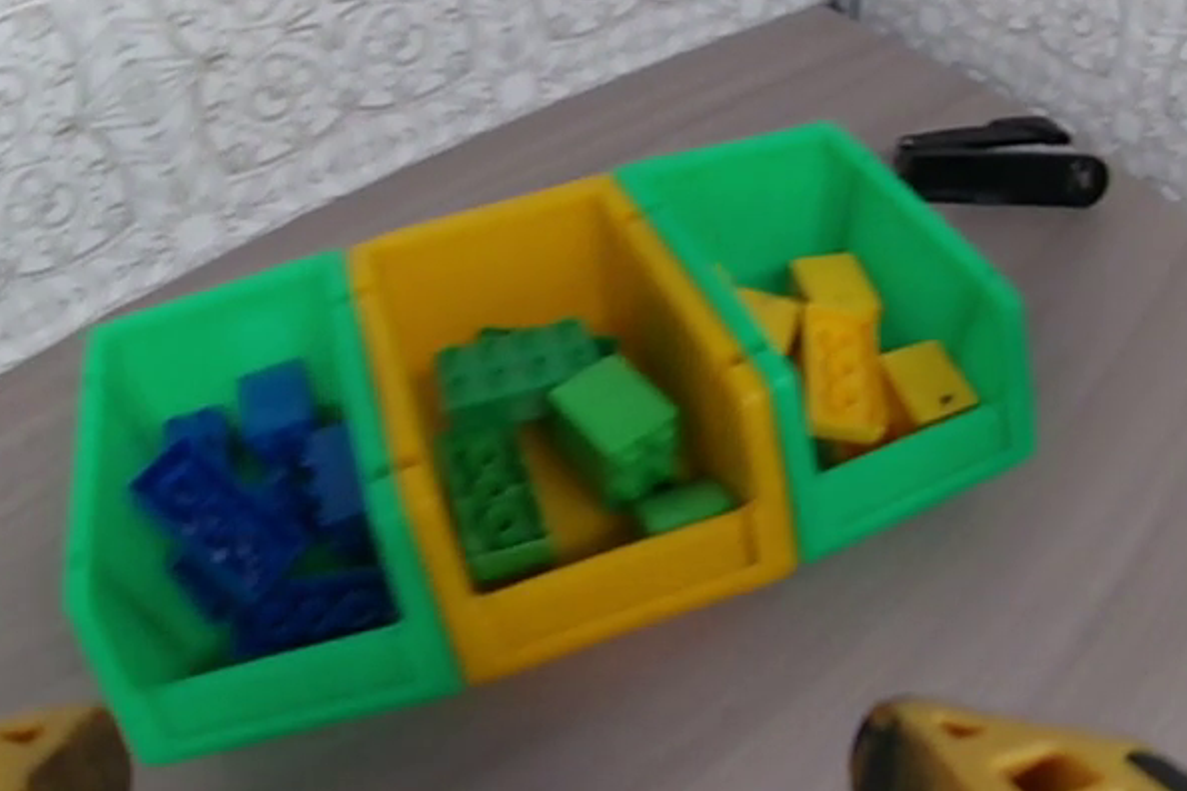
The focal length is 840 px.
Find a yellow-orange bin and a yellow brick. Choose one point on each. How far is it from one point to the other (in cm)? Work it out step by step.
Yellow-orange bin: pixel (570, 250), depth ≈ 36.9 cm
Yellow brick: pixel (930, 390), depth ≈ 30.2 cm
Gap in the image plane ≈ 15.5 cm
Depth gap = 36.9 - 30.2 = 6.7 cm
Distance = sqrt(gap in the image plane^2 + depth gap^2) = sqrt(15.5^2 + 6.7^2) = 16.9 cm
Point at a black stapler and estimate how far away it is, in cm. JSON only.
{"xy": [1008, 162], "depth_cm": 40.6}
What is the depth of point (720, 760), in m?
0.253
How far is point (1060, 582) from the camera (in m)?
0.264
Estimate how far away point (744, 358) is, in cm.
27.3
